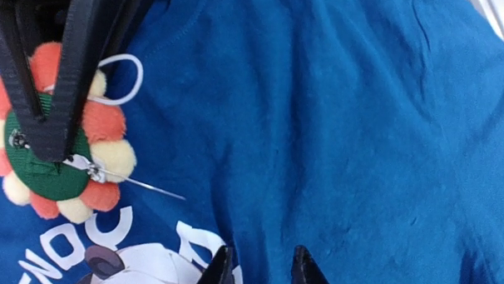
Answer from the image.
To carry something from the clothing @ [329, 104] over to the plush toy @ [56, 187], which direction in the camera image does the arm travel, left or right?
Left
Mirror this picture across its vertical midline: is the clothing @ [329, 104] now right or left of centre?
Left
